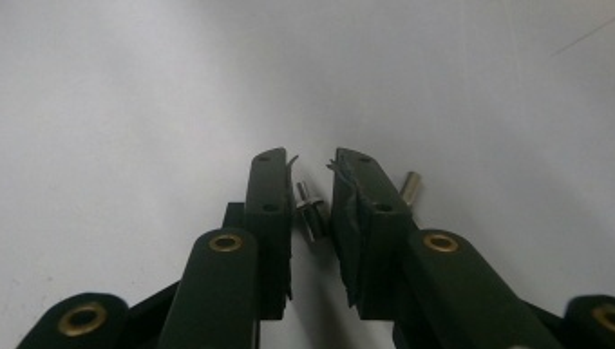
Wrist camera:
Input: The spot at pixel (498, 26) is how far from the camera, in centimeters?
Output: The spot at pixel (498, 26) sits about 14.6 cm away.
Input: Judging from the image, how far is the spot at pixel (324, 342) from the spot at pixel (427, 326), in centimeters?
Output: roughly 4.2 cm
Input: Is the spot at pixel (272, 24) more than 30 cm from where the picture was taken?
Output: No.
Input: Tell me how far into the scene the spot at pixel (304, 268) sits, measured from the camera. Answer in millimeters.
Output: 107 mm from the camera.
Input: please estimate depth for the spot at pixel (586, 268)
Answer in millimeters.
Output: About 107 mm from the camera.
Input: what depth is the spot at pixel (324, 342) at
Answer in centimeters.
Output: I'd estimate 9.9 cm.
